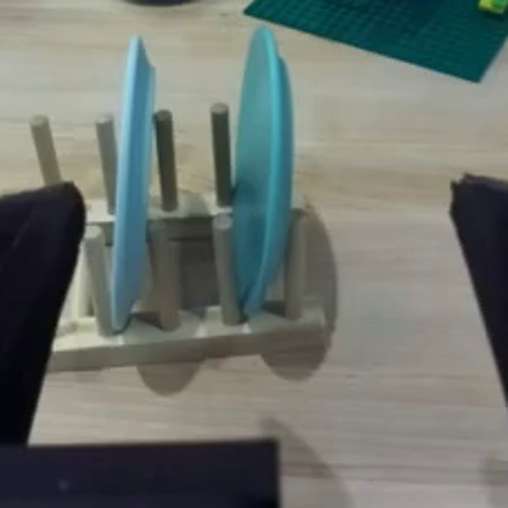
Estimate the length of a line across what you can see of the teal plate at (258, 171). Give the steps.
Physical span ≈ 10.2 cm
Edges: (256, 312), (270, 35)
Apparent span = √((270 - 256)² + (312 - 35)²) = 277 px
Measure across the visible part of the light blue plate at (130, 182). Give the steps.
Physical span ≈ 10.6 cm
Edges: (125, 328), (138, 37)
Apparent span = √((138 - 125)² + (328 - 37)²) = 291 px
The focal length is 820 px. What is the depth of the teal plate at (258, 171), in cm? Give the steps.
Distance from the camera = focal length · physical span / apparent span = 820 · 10.2 / 277 = 30.2 cm
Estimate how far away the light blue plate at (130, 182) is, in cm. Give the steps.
Distance from the camera = focal length · physical span / apparent span = 820 · 10.6 / 291 = 29.9 cm
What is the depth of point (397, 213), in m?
0.40
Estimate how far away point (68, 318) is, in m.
0.35
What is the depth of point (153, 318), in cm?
33.1
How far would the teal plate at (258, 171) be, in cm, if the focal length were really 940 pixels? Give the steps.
Distance from the camera = focal length · physical span / apparent span = 940 · 10.2 / 277 = 34.6 cm
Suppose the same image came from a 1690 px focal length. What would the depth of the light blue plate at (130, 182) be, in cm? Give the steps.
Distance from the camera = focal length · physical span / apparent span = 1690 · 10.6 / 291 = 61.6 cm
